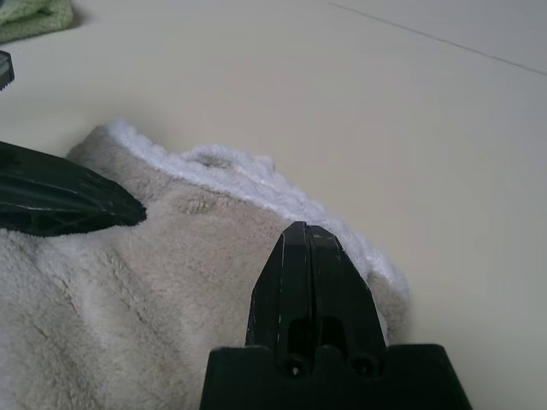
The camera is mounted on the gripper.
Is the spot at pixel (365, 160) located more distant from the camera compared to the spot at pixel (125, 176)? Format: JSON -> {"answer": true}
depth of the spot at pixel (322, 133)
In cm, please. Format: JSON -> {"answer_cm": 21.0}
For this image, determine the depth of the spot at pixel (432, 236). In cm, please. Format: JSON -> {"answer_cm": 16.4}
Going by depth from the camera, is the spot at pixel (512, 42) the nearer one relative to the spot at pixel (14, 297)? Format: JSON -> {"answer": false}
